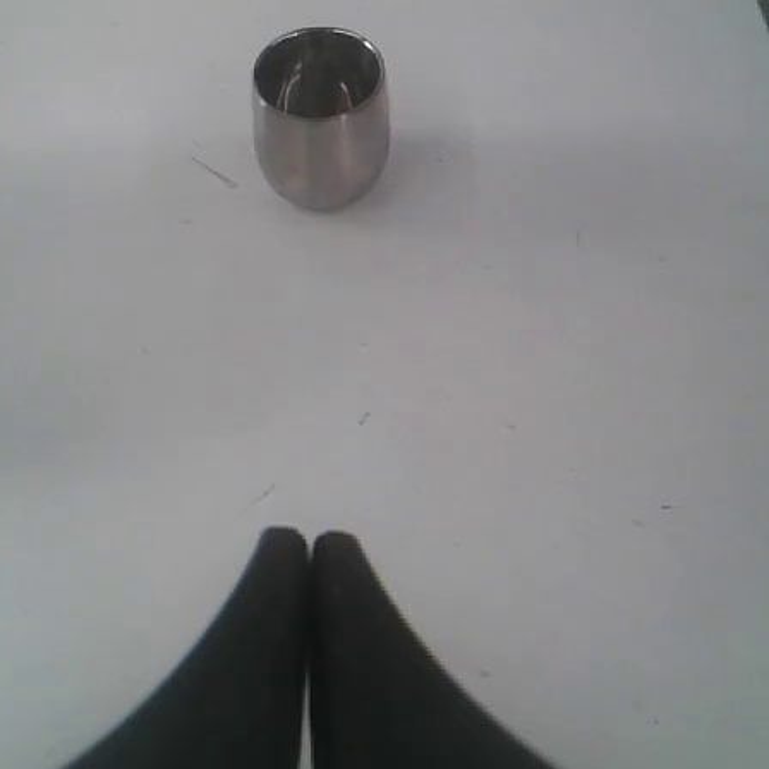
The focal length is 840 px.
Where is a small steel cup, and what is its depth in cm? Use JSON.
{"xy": [321, 90], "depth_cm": 46.2}
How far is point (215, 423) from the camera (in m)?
0.418
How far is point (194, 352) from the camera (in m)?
0.440
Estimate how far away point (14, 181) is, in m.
0.513
